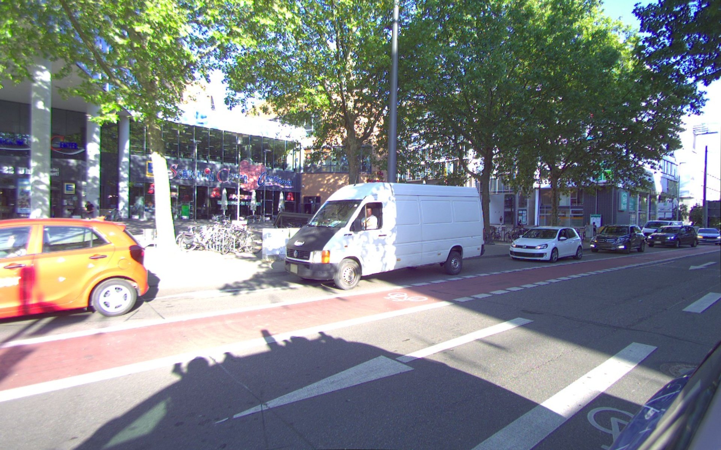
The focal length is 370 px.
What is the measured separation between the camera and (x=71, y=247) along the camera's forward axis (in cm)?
643

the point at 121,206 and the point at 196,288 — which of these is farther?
the point at 121,206

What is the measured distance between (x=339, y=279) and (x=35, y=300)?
201 inches

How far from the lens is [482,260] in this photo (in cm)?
1465

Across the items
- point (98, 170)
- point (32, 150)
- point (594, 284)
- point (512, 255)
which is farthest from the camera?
point (98, 170)

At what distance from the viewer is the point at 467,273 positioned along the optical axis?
1065 cm

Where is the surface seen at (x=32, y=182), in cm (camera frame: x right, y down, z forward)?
(-1709, -195, 1969)

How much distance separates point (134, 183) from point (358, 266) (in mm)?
34669

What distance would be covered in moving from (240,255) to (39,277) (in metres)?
8.21

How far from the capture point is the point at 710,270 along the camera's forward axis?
12283 millimetres

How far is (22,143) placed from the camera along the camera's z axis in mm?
28378

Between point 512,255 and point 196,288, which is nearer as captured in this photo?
point 196,288

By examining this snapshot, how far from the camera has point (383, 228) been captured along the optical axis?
9.03 meters

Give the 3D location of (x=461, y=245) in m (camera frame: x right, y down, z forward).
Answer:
(3.24, 0.73, 11.36)

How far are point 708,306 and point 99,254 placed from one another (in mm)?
10459

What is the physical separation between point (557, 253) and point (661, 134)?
23405 mm

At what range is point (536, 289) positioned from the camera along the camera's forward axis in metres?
8.48

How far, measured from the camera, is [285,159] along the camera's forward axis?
4517 centimetres

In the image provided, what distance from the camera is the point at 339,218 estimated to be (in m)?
10.2

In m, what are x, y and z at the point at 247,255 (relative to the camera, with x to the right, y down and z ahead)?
(-3.93, 1.20, 13.54)

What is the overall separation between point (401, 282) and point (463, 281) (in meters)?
1.63

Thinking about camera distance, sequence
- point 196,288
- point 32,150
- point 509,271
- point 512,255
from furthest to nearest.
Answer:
point 32,150 → point 512,255 → point 509,271 → point 196,288

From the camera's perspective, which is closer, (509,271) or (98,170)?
(509,271)
